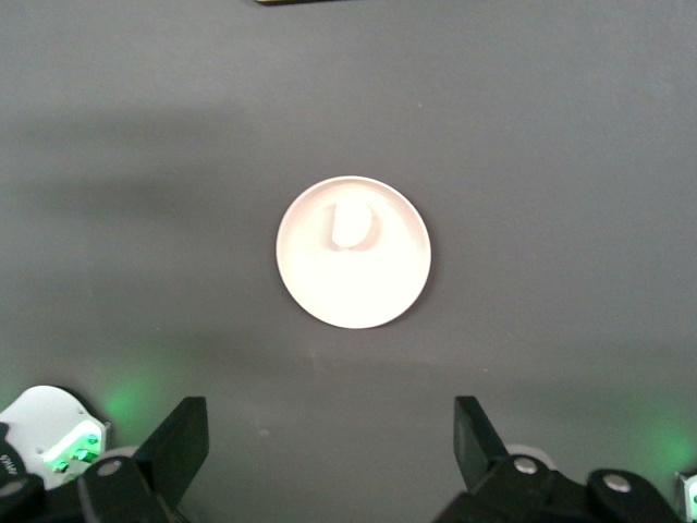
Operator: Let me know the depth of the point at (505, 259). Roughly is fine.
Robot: The depth is 21 inches.
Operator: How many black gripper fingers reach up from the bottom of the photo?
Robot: two
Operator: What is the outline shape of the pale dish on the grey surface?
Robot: round
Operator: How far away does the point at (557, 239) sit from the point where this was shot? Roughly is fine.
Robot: Somewhere near 20 inches.
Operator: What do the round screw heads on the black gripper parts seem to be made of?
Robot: metal
